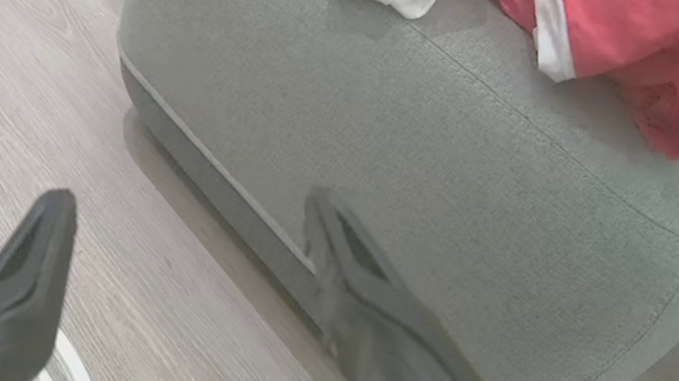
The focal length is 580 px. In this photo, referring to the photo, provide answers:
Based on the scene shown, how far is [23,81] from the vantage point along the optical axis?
67.7cm

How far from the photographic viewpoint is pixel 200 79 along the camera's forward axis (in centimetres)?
55.9

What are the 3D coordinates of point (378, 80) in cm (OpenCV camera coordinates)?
(2.9, -8.7, 46.6)

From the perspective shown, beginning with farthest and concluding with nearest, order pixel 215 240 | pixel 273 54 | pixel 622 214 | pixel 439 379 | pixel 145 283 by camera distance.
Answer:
pixel 215 240
pixel 145 283
pixel 273 54
pixel 622 214
pixel 439 379

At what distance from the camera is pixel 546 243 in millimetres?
444

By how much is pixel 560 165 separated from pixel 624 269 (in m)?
0.080

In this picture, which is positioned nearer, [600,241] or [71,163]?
[600,241]

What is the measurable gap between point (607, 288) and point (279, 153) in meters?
0.269

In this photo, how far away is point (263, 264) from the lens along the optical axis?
689 mm

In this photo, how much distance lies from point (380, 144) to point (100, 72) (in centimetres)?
48.2

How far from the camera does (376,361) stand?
8.4 cm

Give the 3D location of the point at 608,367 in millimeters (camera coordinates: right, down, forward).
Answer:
(187, 125, 471)

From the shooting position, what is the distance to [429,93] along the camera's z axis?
0.453 m

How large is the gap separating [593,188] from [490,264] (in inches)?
3.45

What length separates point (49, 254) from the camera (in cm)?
8.4

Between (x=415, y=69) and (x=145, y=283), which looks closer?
(x=415, y=69)

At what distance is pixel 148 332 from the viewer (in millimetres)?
558

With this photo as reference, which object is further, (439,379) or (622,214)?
(622,214)

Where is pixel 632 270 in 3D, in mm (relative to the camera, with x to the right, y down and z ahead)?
(190, 52, 438)

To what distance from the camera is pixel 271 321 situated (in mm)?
645

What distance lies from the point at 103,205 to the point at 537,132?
1.462 ft

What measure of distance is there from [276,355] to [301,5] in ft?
1.182

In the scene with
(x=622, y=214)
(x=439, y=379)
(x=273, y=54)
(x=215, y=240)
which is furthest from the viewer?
(x=215, y=240)
